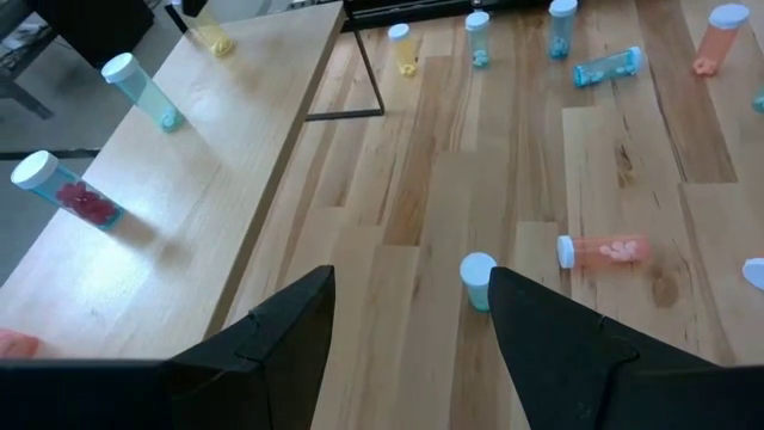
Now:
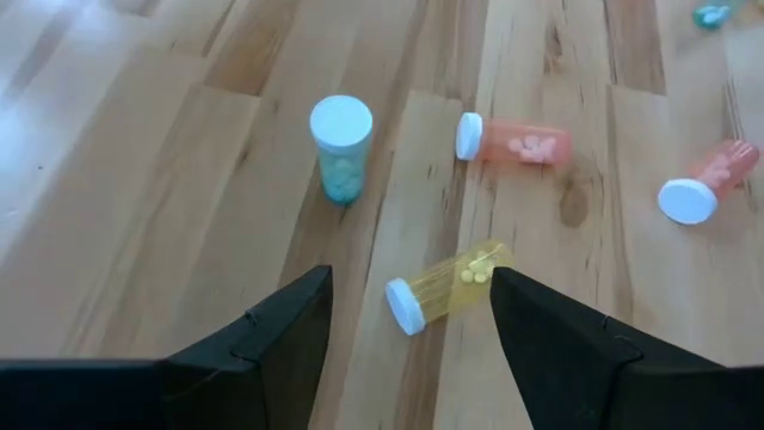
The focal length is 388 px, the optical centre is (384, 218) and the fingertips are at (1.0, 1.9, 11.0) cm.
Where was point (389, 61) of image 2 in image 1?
[498, 204]
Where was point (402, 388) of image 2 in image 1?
out of view
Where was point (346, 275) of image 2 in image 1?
[496, 374]
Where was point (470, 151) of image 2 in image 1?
[569, 263]
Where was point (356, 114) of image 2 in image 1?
[484, 263]
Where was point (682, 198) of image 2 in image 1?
[758, 274]
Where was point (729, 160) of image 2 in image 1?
out of view
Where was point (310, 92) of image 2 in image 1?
[450, 238]
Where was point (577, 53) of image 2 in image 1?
[645, 163]
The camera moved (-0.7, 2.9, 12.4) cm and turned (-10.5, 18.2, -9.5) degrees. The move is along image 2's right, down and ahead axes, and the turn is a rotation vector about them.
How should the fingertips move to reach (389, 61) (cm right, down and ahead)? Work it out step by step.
In image 1: (498, 204)
Lens distortion: small
Without the rotation = (498, 204) rotated by (10.5, -18.2, 9.5) degrees = (379, 142)
Shift in y = 142 − 61 = 81 px
Pixels from centre = 142 − 218 = -76 px
Depth = (focal length × move down − pixels from centre × move ahead) ÷ shift = (388 × 2.9 − (-76) × 12.4) ÷ 81 = (1125.2 − (-942.4)) ÷ 81 = 2067.6 ÷ 81 = 25.5 cm
Right of the camera = (x − centre x) × depth ÷ focal length = (389 − 384) × 25.5 ÷ 388 = 0.3 cm
Down from the camera = (y − centre y) × depth ÷ focal length = (61 − 218) × 25.5 ÷ 388 = -10.3 cm
From the fingertips = (right, down, depth) − fingertips = (0.3, -10.3, 25.5) − (1.0, 1.9, 11.0) = (-0.7, -12.2, 14.5) cm
Would the fingertips close on that exact spot? no
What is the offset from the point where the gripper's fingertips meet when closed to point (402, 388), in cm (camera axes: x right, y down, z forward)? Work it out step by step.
In image 1: out of view, so can't triangulate
Estimated depth ≈ 18.4 cm
Right of the camera = (x − centre x) × depth ÷ focal length = (402 − 384) × 18.4 ÷ 388 = 0.9 cm
Down from the camera = (y − centre y) × depth ÷ focal length = (388 − 218) × 18.4 ÷ 388 = 8.1 cm
From the fingertips = (right, down, depth) − fingertips = (0.9, 8.1, 18.4) − (1.0, 1.9, 11.0) = (-0.1, 6.2, 7.4) cm
Would the fingertips close on that exact spot? no
